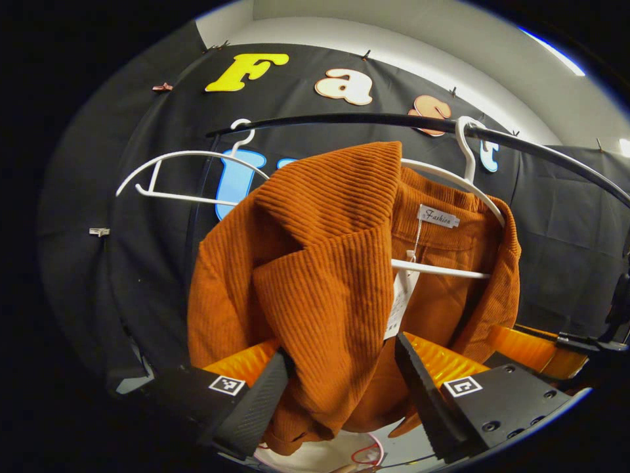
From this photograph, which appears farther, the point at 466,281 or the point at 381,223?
the point at 466,281

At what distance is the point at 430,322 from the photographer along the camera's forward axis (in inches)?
7.30

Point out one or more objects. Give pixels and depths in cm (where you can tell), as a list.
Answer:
- empty white hanger (191,177)
- black curved rail (354,119): 22.1 cm
- orange corduroy jacket (322,276): 11.0 cm

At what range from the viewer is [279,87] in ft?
2.085

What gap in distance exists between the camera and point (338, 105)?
25.75 inches

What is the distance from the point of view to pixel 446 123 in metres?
0.156

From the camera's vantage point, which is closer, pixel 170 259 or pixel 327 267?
pixel 327 267

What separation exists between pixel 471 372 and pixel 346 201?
0.431 feet

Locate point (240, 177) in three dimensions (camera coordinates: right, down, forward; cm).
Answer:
(-25.1, -21.9, 63.9)

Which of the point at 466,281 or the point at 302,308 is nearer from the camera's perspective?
the point at 302,308

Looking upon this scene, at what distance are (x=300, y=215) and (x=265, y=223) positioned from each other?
31 millimetres

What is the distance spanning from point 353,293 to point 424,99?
102.8cm

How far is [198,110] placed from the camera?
24.14 inches

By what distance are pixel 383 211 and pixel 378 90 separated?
2.964 feet

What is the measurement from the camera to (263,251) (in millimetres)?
135

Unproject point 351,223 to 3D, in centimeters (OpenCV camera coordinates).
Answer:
(2.0, -0.8, 11.6)

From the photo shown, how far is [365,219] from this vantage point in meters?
0.114

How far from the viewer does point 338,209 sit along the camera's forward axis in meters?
0.119
